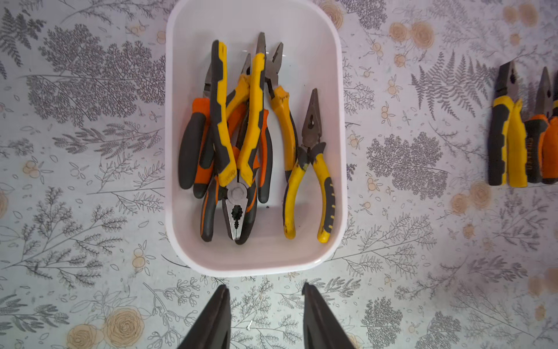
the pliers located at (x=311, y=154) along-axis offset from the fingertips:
13 centimetres
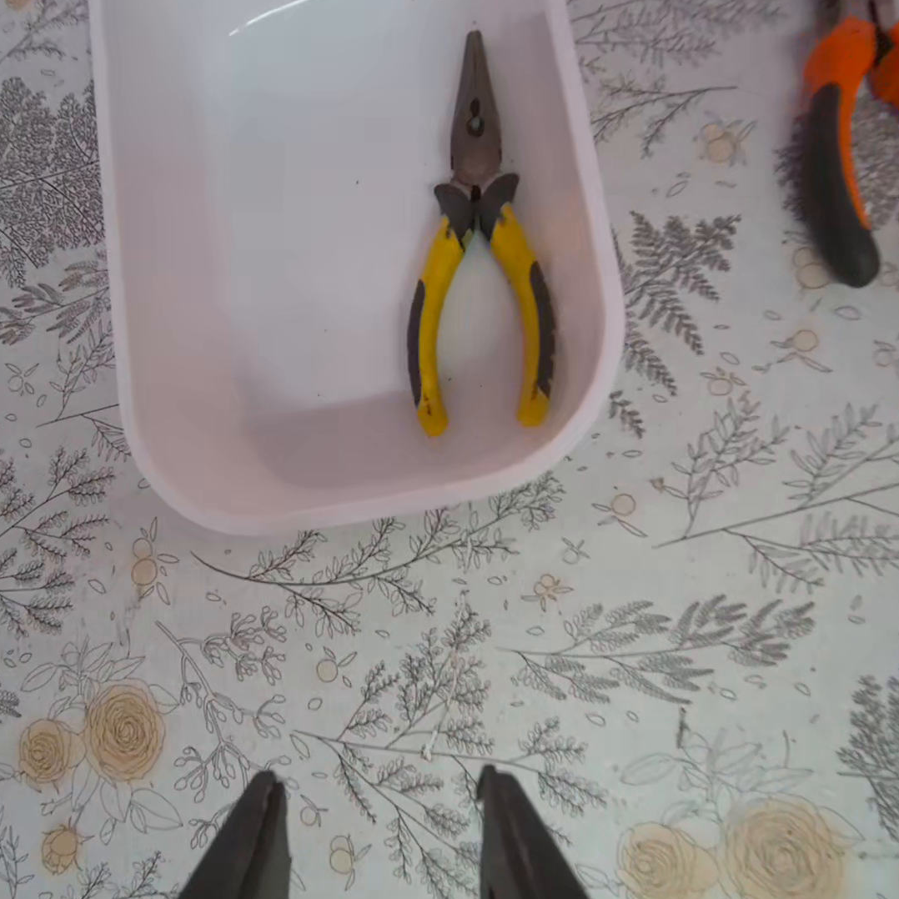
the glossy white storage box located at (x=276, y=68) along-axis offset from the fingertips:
25 centimetres
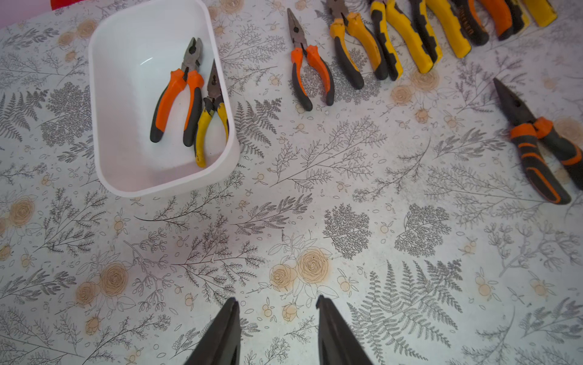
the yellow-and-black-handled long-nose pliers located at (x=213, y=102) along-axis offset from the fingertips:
24 centimetres
